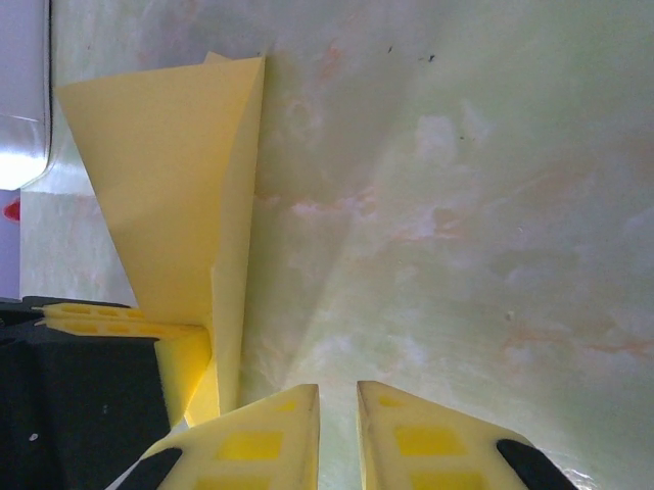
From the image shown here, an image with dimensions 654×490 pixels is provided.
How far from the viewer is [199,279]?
0.554ft

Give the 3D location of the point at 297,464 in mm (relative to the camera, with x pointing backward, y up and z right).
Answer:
(-60, -33, -5)

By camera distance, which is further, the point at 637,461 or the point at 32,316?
the point at 32,316

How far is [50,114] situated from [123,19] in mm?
193

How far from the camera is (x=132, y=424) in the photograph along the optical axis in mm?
133

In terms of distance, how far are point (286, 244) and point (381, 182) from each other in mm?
52

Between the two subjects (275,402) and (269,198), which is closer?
(275,402)

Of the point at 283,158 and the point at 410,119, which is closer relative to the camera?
the point at 410,119

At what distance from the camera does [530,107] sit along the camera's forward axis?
10.3cm

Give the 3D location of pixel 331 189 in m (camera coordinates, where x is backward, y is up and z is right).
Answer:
(-0.149, 0.021, 0.001)

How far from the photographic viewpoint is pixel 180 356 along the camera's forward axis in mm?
145

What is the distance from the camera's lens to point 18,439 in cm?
11.5

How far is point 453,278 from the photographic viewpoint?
0.384 feet

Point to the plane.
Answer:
(174, 204)

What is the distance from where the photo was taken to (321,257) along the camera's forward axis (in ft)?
0.501

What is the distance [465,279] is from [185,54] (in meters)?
0.202

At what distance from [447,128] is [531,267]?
0.047 m

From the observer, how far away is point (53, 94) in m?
0.406
